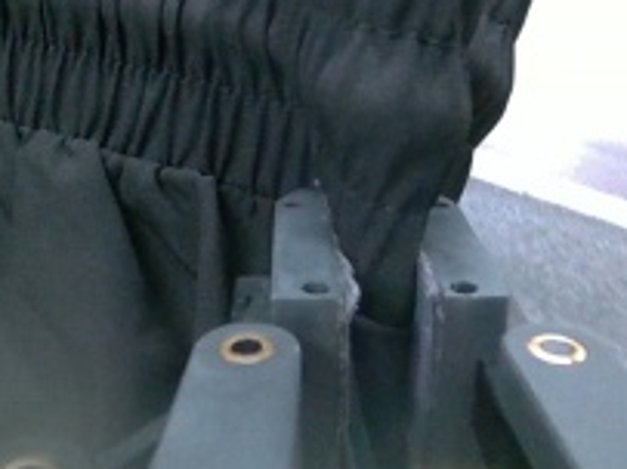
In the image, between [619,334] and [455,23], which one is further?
[619,334]

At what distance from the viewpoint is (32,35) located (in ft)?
0.467

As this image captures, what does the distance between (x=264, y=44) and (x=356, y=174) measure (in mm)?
38

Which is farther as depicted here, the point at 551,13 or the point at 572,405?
the point at 551,13

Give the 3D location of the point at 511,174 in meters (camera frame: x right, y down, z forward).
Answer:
(0.487, -0.150, 1.662)

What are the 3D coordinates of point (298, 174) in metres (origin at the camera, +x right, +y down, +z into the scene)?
(-0.003, -0.011, 0.123)

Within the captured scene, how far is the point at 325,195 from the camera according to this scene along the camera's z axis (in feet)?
0.359

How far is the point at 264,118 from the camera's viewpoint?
0.128 meters

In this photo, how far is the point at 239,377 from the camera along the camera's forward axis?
67 millimetres

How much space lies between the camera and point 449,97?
3.58 inches

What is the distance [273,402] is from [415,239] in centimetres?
3.9

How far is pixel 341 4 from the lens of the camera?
95mm

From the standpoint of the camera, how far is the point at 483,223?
1564mm

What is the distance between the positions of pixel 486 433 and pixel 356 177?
1.50 inches

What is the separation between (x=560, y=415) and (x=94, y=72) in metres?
0.116

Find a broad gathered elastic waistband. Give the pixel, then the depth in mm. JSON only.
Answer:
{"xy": [159, 20], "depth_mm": 126}

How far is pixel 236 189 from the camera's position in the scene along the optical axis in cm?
13.2

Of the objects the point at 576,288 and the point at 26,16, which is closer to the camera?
the point at 26,16
